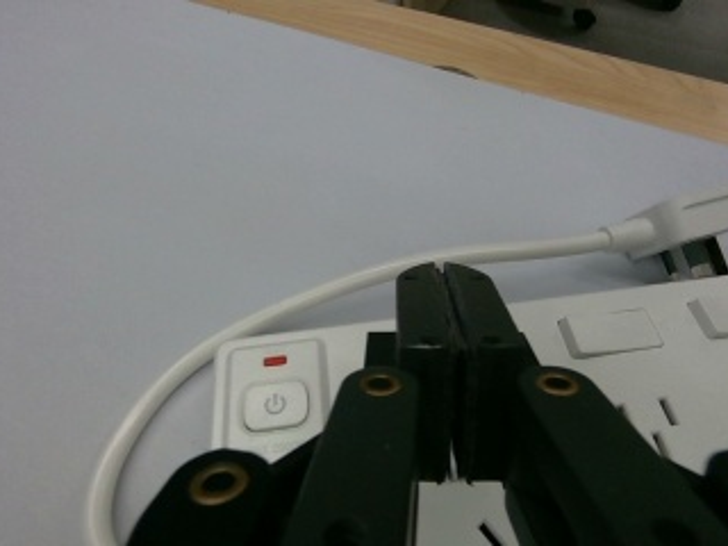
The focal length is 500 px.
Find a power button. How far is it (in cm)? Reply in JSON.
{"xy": [276, 401], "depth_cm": 13.7}
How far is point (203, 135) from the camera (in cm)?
25.1
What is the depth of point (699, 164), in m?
0.24
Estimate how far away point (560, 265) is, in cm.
20.3
